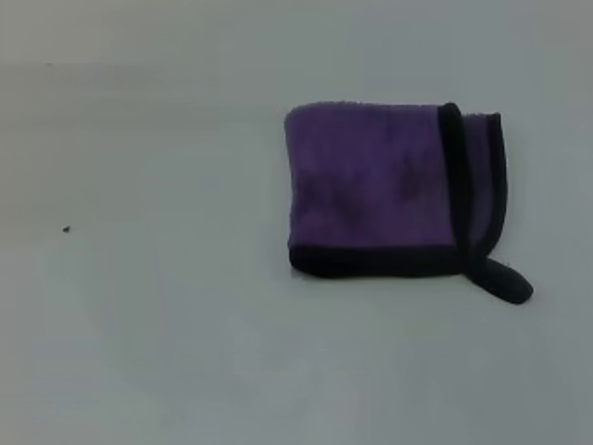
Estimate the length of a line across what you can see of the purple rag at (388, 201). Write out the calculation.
Physical span ≈ 11.4 cm
Edge pixels: (294, 200), (505, 204)
Span in pixels = √((505 − 294)² + (204 − 200)²) = 211 px
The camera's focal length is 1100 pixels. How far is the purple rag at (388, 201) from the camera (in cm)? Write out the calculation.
Distance from the camera = focal length × physical span / span in pixels = 1100 × 11.4 / 211 = 59.4 cm
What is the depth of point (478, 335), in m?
0.555
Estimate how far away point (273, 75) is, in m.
0.658
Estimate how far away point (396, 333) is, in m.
0.556
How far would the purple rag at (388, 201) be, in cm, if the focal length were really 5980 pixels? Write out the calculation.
Distance from the camera = focal length × physical span / span in pixels = 5980 × 11.4 / 211 = 323.1 cm
